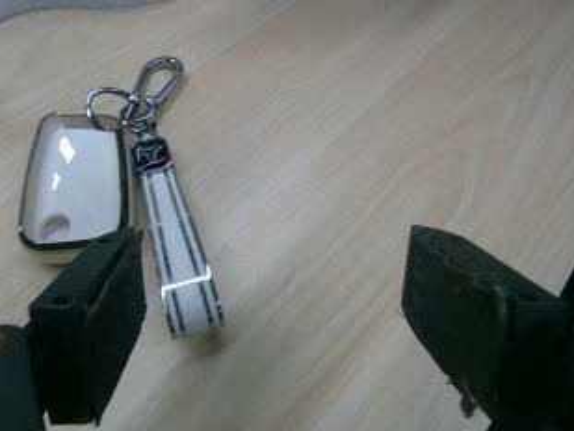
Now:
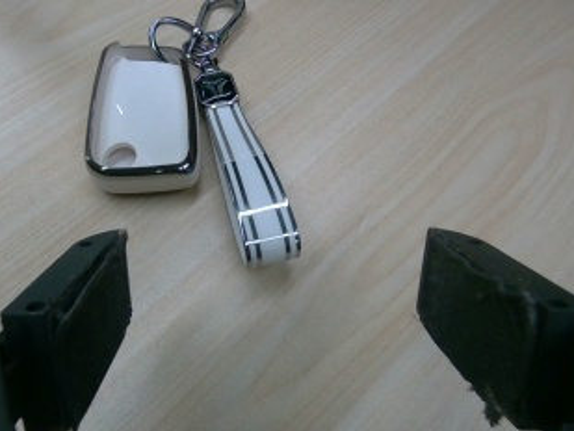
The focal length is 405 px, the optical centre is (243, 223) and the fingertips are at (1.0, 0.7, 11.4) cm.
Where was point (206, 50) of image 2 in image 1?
[144, 114]
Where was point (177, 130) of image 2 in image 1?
[110, 199]
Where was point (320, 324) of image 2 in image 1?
[248, 388]
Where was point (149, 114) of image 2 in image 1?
[84, 183]
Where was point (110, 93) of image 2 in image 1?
[46, 163]
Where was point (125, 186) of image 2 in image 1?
[59, 258]
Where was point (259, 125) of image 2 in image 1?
[193, 188]
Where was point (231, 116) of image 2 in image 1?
[164, 182]
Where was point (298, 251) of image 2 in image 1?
[221, 321]
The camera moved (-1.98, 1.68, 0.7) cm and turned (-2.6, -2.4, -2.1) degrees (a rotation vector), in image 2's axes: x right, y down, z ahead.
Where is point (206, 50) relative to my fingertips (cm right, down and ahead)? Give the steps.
In image 1: (144, 114)
Lens distortion: small
With the camera's turn undone = (144, 114) rotated by (2.6, 2.4, 2.1) degrees = (165, 92)
Disparity in y = 92 - 50 = 42 px
Pixels from centre = 92 - 223 = -131 px
Depth = (focal length * move down - pixels from centre * move ahead) / disparity = (405 * 1.68 - (-131) * 0.7) / 42 = (680.4 - (-91.7)) / 42 = 772.1 / 42 = 18.4 cm
Right of the camera = (x - centre x) * depth / focal length = (206 - 243) * 18.4 / 405 = -1.7 cm
Down from the camera = (y - centre y) * depth / focal length = (50 - 223) * 18.4 / 405 = -7.9 cm
From the fingertips = (right, down, depth) - fingertips = (-1.7, -7.9, 18.4) - (1.0, 0.7, 11.4) = (-2.7, -8.6, 7.0) cm
Between the fingers? no
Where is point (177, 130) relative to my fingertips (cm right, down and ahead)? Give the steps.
In image 1: (110, 199)
Lens distortion: small
With the camera's turn undone = (110, 199) rotated by (2.6, 2.4, 2.1) degrees = (129, 176)
Disparity in x = 129 - 177 = -48 px
Pixels from centre = 129 - 243 = -114 px
Depth = (focal length * move right - pixels from centre * move ahead) / disparity = (405 * (-1.98) - (-114) * 0.7) / (-48) = (-801.9 - (-79.8)) / (-48) = -722.1 / (-48) = 15.0 cm
Right of the camera = (x - centre x) * depth / focal length = (177 - 243) * 15.0 / 405 = -2.4 cm
Down from the camera = (y - centre y) * depth / focal length = (130 - 223) * 15.0 / 405 = -3.4 cm
From the fingertips = (right, down, depth) - fingertips = (-2.4, -3.4, 15.0) - (1.0, 0.7, 11.4) = (-3.4, -4.1, 3.6) cm
Between the fingers? no
